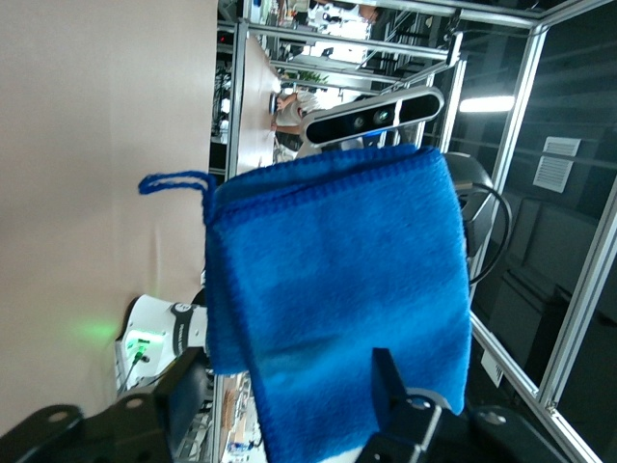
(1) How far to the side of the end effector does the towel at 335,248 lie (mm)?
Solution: 20 mm to the right
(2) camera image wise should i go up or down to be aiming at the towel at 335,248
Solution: Up
